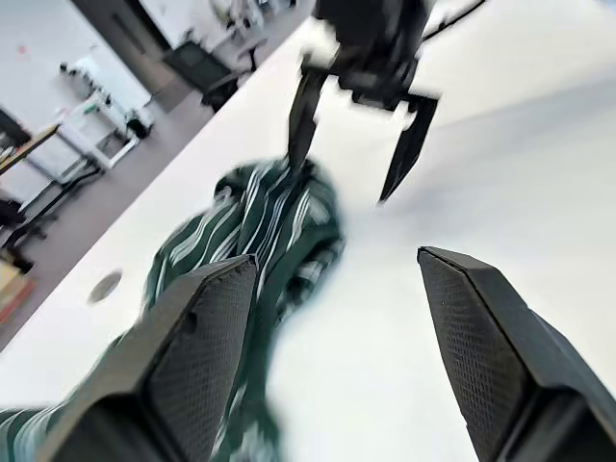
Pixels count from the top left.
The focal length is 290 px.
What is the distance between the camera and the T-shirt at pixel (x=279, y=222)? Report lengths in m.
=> 0.285 meters
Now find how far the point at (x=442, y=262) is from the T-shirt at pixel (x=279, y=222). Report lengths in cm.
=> 21.8 centimeters
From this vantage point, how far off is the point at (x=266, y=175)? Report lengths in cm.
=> 31.8 centimeters
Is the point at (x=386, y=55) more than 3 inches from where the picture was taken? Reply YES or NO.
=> YES
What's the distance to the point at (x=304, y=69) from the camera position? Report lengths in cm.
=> 23.2 centimeters
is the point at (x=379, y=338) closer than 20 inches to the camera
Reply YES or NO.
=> YES
